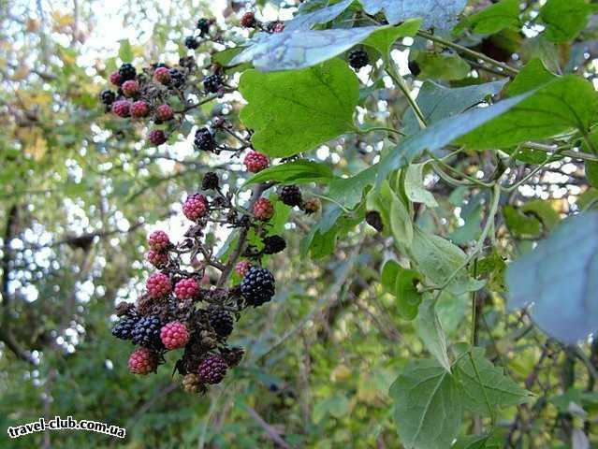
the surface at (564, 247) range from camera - 31.0 cm
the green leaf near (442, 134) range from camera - 34.9 cm
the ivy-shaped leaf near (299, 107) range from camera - 43.8 cm
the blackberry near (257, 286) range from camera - 45.8 cm
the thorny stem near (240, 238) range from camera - 47.6 cm
